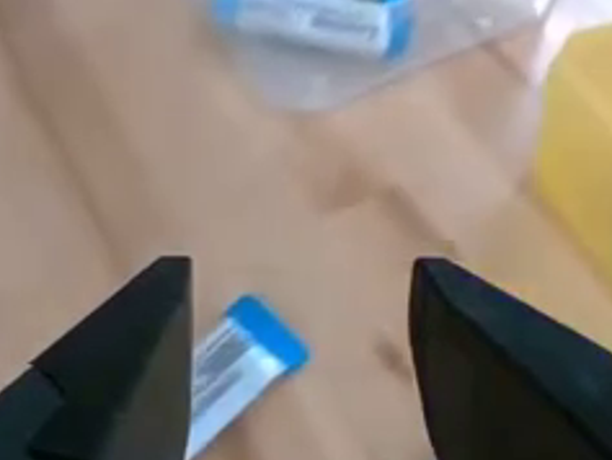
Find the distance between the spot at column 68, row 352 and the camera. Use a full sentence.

From where the picture was taken, the spot at column 68, row 352 is about 7.7 cm away.

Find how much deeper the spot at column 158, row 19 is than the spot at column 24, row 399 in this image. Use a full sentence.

From the camera, the spot at column 158, row 19 is more distant than the spot at column 24, row 399 by 33.8 cm.

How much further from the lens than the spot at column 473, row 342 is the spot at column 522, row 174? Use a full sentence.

Seen from the camera, the spot at column 522, row 174 lies further off than the spot at column 473, row 342 by about 28.2 cm.

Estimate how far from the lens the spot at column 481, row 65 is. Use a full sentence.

The depth at the spot at column 481, row 65 is 40.8 cm.

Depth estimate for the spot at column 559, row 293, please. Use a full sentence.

The spot at column 559, row 293 appears at a camera distance of 33.7 cm.

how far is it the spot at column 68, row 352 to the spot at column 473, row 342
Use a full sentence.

The estimated distance from the spot at column 473, row 342 to the spot at column 68, row 352 is 4.1 cm.

